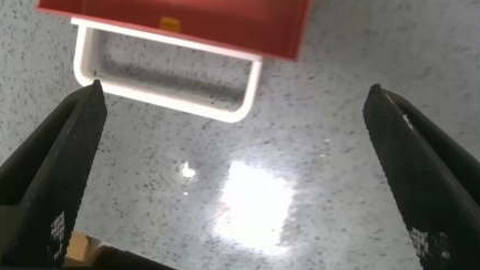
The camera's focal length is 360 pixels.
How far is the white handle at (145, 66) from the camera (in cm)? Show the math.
True size ≈ 14.9 cm
Opposite edges: (75, 51), (255, 91)
Size in pixels = sqrt((255 - 75)^2 + (91 - 51)^2) = 184 px
Depth = focal length * true size / size in pixels = 360 * 14.9 / 184 = 29.2 cm
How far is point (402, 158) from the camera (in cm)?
10.1
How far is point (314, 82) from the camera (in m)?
0.297
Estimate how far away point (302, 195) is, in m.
0.308
